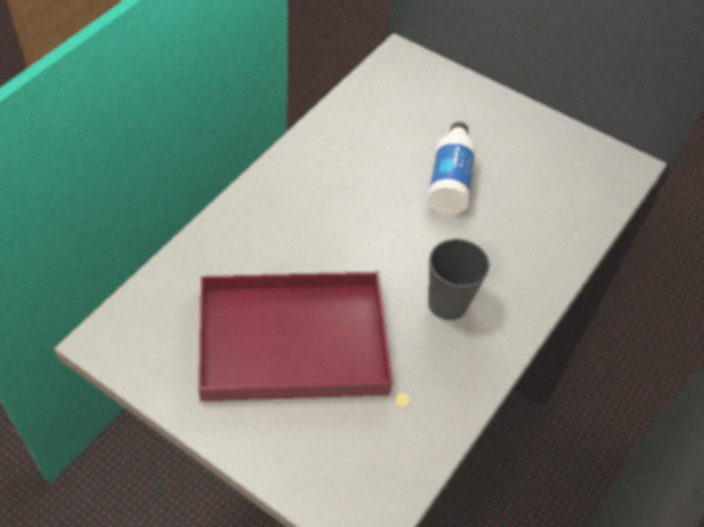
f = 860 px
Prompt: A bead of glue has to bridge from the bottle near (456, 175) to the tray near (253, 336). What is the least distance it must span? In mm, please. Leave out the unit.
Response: 163

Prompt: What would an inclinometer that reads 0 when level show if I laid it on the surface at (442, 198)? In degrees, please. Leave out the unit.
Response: 90

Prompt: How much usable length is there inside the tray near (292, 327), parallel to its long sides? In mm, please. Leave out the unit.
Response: 245

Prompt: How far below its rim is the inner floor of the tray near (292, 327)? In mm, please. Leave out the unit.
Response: 29

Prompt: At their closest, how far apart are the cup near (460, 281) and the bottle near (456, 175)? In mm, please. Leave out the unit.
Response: 130

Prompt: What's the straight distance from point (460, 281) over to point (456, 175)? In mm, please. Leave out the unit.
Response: 173

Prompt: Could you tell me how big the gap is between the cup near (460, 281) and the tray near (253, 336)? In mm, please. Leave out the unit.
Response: 65

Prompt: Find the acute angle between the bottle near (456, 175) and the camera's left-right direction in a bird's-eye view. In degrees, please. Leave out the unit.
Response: 80

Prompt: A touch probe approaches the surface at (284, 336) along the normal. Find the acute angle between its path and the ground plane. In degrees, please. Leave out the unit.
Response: 90

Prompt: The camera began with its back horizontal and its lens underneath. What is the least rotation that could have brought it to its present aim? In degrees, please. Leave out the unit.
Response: 37

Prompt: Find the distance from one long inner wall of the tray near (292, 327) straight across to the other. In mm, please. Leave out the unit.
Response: 175

